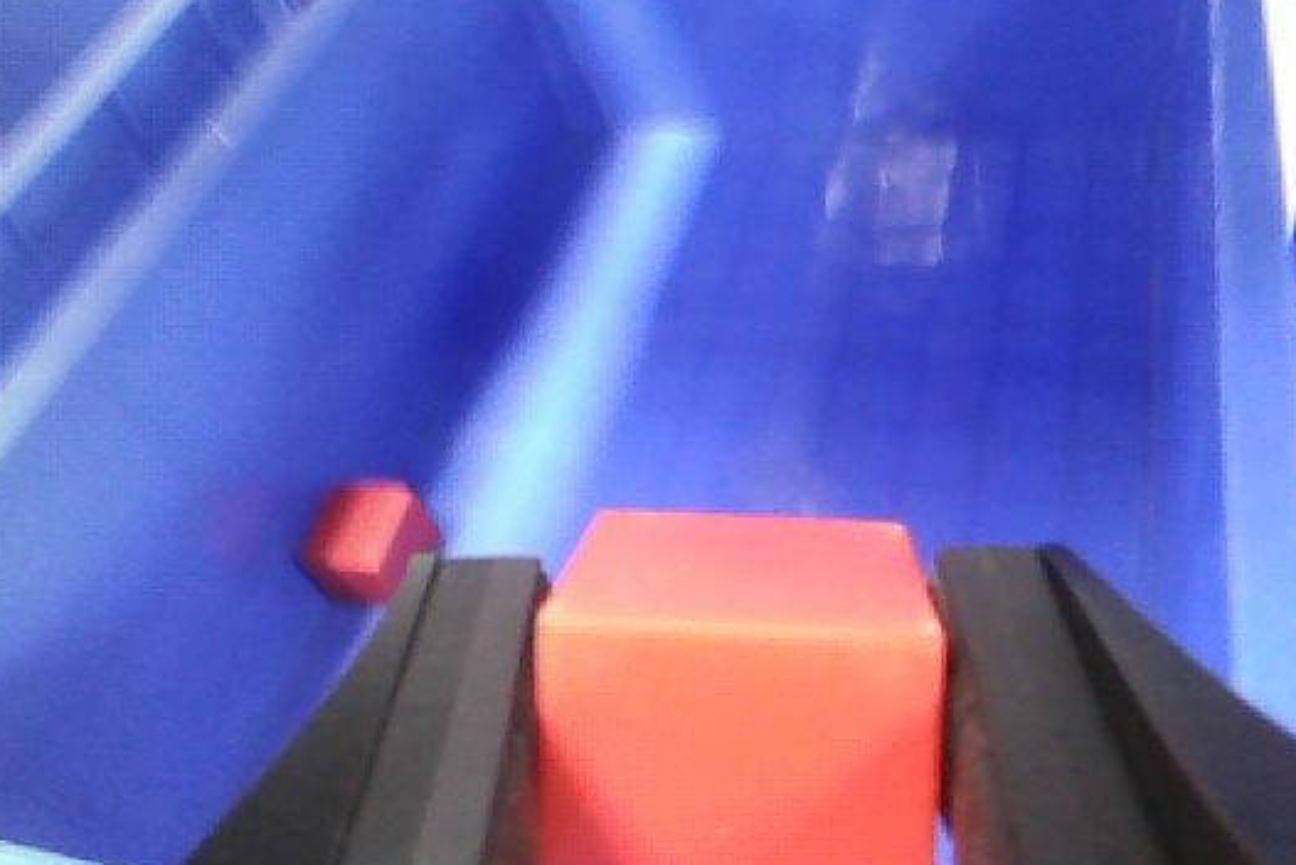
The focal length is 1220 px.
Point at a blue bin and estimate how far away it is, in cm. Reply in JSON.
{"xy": [752, 163], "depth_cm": 61.5}
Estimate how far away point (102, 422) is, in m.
0.371
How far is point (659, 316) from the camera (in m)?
0.557
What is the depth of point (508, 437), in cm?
52.0
